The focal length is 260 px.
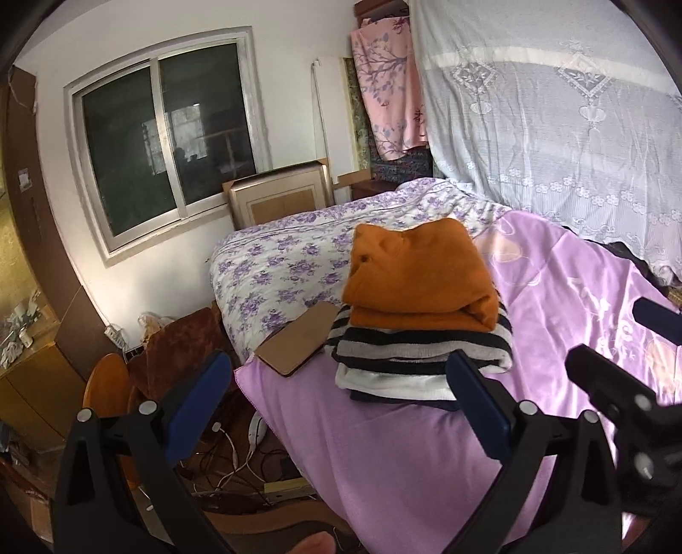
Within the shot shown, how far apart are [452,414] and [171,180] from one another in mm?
1642

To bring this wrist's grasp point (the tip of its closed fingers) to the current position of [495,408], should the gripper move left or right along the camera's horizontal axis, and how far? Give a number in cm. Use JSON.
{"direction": "right", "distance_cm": 5.0}

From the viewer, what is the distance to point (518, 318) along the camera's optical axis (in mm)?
395

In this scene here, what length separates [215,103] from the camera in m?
1.163

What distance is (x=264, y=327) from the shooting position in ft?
1.534

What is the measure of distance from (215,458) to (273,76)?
5.872 ft

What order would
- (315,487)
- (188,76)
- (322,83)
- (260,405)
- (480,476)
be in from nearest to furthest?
(480,476), (315,487), (260,405), (188,76), (322,83)

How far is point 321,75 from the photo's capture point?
4.101ft

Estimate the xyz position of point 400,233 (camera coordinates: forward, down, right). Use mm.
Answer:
(362, -63, 87)

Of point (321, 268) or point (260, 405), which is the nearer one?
point (260, 405)

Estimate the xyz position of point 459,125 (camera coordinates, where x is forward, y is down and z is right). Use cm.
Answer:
(85.4, -61.6, 48.8)

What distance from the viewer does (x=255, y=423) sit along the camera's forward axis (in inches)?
24.43

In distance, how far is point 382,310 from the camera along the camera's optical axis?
0.227 metres

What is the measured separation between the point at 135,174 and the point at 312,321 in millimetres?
1460

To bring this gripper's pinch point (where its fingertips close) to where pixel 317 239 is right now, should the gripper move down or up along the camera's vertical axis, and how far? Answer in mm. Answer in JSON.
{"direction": "up", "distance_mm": 145}

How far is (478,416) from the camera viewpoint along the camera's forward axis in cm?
7.4

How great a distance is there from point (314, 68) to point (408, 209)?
3.742 feet

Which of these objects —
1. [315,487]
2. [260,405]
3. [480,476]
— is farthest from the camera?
[260,405]

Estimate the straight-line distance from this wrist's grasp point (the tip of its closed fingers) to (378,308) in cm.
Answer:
10.3

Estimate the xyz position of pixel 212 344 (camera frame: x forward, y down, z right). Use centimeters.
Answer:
(61.9, 17.5, -33.1)

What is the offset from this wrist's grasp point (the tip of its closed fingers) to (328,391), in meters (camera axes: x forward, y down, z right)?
(0.205, 0.120, -0.014)

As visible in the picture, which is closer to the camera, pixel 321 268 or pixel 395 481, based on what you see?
pixel 395 481

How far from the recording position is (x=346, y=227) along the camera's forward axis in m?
0.801

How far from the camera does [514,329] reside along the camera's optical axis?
375 millimetres

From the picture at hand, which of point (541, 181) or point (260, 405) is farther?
point (541, 181)

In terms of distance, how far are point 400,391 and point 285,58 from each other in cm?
171.3

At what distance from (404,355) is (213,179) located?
155.7 cm
